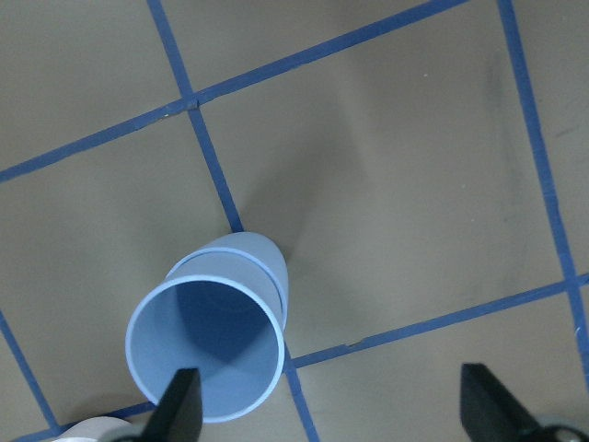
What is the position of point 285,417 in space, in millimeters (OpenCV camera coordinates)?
(-10, 179, 389)

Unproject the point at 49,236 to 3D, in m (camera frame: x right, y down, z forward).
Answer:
(-0.212, 0.013, 0.366)

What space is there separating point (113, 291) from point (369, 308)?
222mm

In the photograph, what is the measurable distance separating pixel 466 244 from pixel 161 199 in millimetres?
250

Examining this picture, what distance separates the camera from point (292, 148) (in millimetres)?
336

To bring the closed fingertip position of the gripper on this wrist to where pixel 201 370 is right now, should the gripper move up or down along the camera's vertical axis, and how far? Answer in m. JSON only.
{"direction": "down", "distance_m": 0.034}

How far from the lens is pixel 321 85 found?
0.32m

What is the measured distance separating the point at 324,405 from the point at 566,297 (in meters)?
0.22

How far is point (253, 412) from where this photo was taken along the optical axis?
39.0 centimetres

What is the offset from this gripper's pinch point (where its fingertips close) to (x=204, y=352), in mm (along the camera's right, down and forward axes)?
(-72, 28, 120)

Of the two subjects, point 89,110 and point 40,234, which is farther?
point 40,234

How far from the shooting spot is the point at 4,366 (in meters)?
0.40

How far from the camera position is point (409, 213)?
1.116 feet

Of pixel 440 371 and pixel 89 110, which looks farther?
pixel 440 371

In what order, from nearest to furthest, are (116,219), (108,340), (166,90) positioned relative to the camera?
(166,90) < (116,219) < (108,340)

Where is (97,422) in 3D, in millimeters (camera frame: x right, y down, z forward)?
(-177, 178, 378)

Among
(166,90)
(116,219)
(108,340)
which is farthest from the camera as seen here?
(108,340)

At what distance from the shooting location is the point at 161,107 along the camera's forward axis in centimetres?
33.6

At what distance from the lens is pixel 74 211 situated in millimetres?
360

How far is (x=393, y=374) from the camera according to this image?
372 mm

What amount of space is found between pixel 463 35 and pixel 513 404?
274mm

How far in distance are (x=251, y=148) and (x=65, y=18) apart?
0.17m

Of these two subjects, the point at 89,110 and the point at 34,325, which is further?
the point at 34,325

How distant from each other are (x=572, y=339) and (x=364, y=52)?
28.8 cm

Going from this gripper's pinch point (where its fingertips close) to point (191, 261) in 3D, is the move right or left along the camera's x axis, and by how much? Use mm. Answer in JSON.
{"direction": "left", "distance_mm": 74}

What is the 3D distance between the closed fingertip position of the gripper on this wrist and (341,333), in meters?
0.21

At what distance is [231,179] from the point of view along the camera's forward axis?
34.5cm
